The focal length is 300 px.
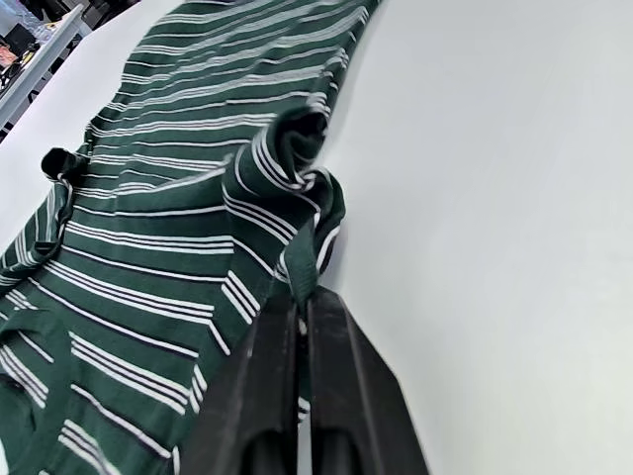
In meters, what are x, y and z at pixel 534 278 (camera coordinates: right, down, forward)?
(0.079, 0.007, 0.108)

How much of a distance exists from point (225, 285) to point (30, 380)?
6.53 inches

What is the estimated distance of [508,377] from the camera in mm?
100

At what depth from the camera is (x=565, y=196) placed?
11.4 cm

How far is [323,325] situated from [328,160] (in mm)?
124

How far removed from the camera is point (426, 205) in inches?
5.37

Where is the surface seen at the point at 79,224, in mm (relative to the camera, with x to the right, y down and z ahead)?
(-218, -32, 279)

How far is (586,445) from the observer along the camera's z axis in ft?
0.279

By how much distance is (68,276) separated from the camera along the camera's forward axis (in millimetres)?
239

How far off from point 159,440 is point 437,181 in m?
0.178

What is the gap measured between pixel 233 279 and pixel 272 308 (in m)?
0.079

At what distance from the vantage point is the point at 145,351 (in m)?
0.168

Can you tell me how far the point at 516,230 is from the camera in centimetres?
11.7

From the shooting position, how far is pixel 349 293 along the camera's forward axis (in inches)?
5.29

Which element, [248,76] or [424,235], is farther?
[248,76]

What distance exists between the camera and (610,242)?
102 millimetres

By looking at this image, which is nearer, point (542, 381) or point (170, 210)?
point (542, 381)

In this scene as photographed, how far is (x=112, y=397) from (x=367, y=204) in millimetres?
174

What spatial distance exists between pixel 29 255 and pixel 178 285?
221mm

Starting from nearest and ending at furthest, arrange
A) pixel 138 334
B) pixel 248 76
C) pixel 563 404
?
1. pixel 563 404
2. pixel 138 334
3. pixel 248 76

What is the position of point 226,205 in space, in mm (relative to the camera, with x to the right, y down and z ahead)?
(-48, -29, 165)

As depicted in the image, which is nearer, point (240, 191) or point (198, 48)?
point (240, 191)

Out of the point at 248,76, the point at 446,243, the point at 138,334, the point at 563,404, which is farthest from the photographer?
the point at 248,76
